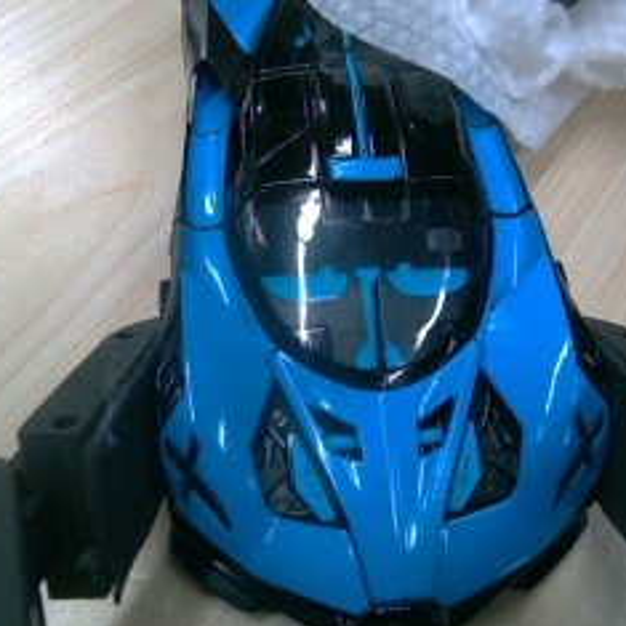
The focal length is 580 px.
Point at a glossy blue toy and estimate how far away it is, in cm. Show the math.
Pixel: (382, 419)
Opposite edges: (163, 307), (590, 338)
Apparent size = sqrt((590 - 163)**2 + (338 - 307)**2) = 428 px
True size ~ 6.1 cm
Depth = focal length * true size / apparent size = 580 * 6.1 / 428 = 8.3 cm
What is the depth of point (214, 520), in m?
0.08
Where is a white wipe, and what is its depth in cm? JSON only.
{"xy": [523, 51], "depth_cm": 11.6}
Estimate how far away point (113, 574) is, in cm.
6.5
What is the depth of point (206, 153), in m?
0.10
